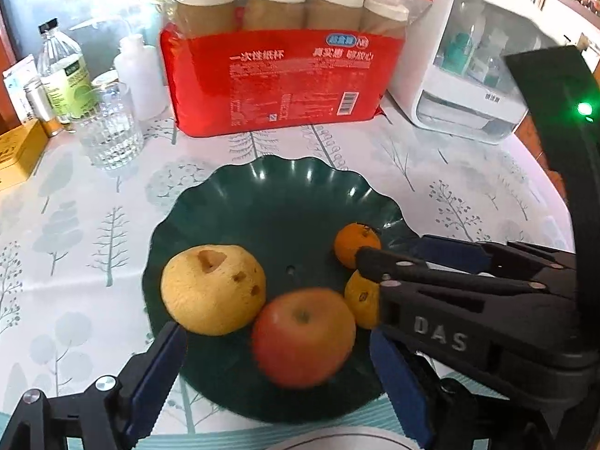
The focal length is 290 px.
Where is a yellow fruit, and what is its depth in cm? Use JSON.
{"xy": [213, 288], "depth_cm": 17.1}
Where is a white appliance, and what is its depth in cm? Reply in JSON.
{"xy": [452, 83], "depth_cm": 28.0}
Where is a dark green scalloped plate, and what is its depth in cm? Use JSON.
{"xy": [280, 209], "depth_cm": 26.9}
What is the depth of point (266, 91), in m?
0.282
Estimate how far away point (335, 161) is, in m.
0.320
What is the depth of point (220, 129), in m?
0.322
